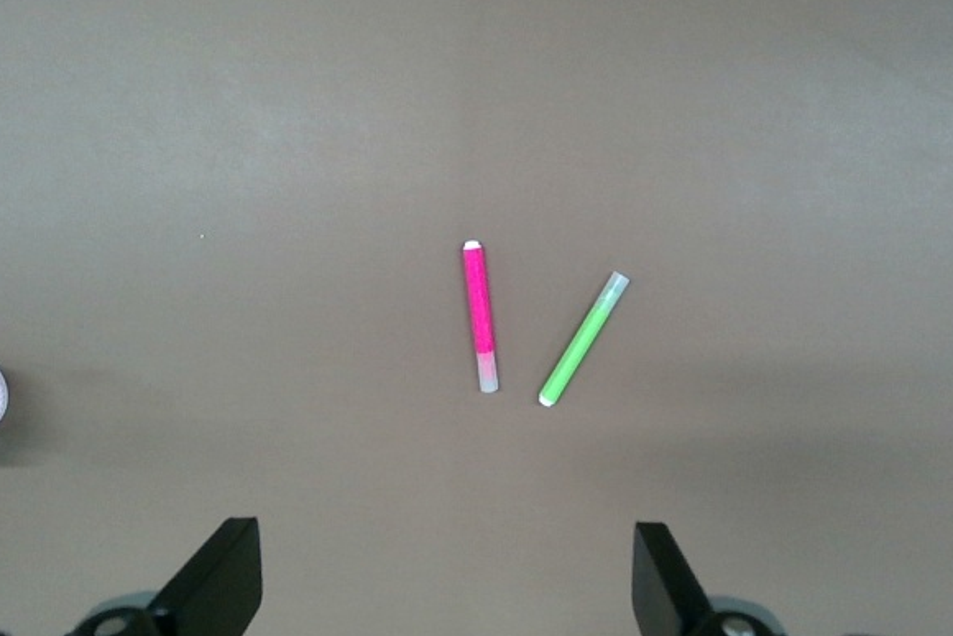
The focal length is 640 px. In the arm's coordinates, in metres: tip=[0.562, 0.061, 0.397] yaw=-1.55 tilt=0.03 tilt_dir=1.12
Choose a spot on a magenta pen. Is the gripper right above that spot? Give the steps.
Magenta pen: at (483, 319)
Going straight down, the gripper lands at: (491, 329)
Offset right in the image ≈ -0.006 m
Offset up in the image ≈ 0.008 m
Image right, in the arm's axes = (cos(yaw), sin(yaw)) = (cos(-1.55), sin(-1.55)) = (0.021, -1.000)
Image up, in the arm's axes = (-sin(yaw), cos(yaw)) = (1.000, 0.021)
Move = offset right × image right + offset up × image up = -0.006 × (0.021, -1.000) + 0.008 × (1.000, 0.021) = (0.008, 0.006) m
New position = tip + move = (0.562, 0.061) + (0.008, 0.006) = (0.570, 0.067) m
Distance to move = √(0.008² + 0.006²) = 0.010 m
Lined up (within 0.02 m)? 0.010 < 0.02, so yes
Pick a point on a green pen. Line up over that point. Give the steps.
Green pen: at (582, 341)
Going straight down, the gripper lands at: (491, 329)
Offset right in the image ≈ 0.080 m
Offset up in the image ≈ -0.012 m
Image right, in the arm's axes = (cos(yaw), sin(yaw)) = (cos(-1.55), sin(-1.55)) = (0.021, -1.000)
Image up, in the arm's axes = (-sin(yaw), cos(yaw)) = (1.000, 0.021)
Move = offset right × image right + offset up × image up = 0.080 × (0.021, -1.000) + (-0.012) × (1.000, 0.021) = (-0.010, -0.080) m
New position = tip + move = (0.562, 0.061) + (-0.010, -0.080) = (0.552, -0.019) m
Distance to move = √((-0.010)² + (-0.080)²) = 0.081 m
Lined up to begin with (within 0.02 m)? 0.081 ≥ 0.02, so no
